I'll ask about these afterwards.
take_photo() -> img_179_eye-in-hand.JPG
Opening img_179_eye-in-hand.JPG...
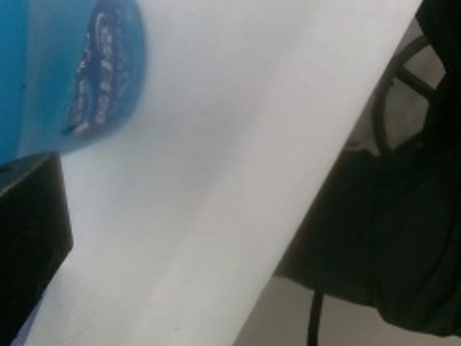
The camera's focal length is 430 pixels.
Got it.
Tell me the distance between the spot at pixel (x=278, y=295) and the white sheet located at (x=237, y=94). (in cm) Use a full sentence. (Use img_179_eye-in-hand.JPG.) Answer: Going straight from the spot at pixel (x=278, y=295) to the white sheet located at (x=237, y=94) covers 83.8 cm.
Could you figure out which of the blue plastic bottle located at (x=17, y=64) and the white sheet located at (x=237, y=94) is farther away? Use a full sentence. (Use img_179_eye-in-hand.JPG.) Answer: For the blue plastic bottle located at (x=17, y=64) versus the white sheet located at (x=237, y=94), the deeper object is the white sheet.
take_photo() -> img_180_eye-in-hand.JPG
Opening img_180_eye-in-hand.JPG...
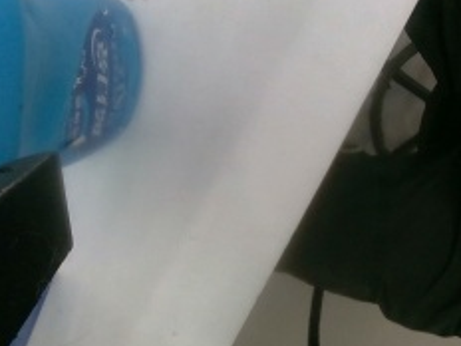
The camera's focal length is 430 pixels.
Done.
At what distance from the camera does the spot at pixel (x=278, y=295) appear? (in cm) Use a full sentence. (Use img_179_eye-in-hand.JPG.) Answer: The picture puts the spot at pixel (x=278, y=295) at a depth of 103.2 cm.
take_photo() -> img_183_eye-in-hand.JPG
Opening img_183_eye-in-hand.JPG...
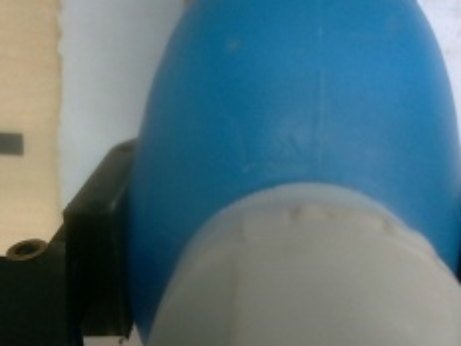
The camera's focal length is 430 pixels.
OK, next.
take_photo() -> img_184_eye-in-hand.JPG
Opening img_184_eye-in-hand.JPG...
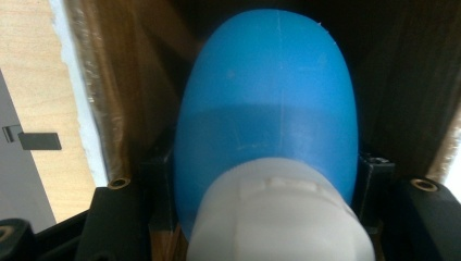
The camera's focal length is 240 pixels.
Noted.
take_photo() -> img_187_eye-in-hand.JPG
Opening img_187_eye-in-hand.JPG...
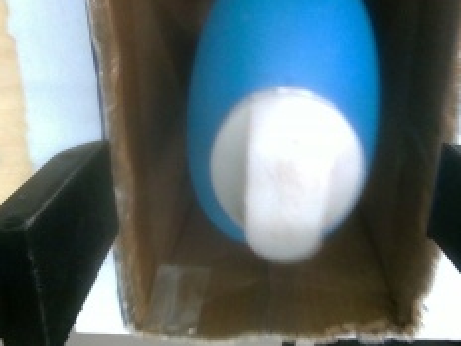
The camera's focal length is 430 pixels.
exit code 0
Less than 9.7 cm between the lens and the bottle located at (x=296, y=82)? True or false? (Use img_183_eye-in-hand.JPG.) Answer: True
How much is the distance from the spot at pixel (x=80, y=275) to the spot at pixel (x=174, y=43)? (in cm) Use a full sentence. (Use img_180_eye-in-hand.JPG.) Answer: A string stretched from the spot at pixel (x=80, y=275) to the spot at pixel (x=174, y=43) would measure 17.9 cm.
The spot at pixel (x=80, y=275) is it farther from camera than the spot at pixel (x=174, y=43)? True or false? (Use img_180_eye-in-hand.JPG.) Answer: True
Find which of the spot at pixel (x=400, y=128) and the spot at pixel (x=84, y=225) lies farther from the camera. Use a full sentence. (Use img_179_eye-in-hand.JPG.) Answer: Of the spot at pixel (x=400, y=128) and the spot at pixel (x=84, y=225), the more distant from the viewpoint is the spot at pixel (x=400, y=128).
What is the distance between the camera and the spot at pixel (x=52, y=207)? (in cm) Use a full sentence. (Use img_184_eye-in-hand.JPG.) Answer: Relative to the camera, the spot at pixel (x=52, y=207) sits at a depth of 31.4 cm.
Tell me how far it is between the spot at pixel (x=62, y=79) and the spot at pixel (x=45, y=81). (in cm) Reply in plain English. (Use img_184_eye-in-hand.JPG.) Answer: Straight-line distance, the spot at pixel (x=62, y=79) to the spot at pixel (x=45, y=81): 2.0 cm.
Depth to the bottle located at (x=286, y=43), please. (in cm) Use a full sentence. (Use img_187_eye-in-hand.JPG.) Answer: Looking through the camera, the bottle located at (x=286, y=43) is about 11.4 cm away.
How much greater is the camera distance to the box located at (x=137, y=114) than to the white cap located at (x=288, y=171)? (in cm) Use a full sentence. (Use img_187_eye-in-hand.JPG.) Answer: Taking the white cap located at (x=288, y=171) as the reference, the box located at (x=137, y=114) is farther away by 2.5 cm.
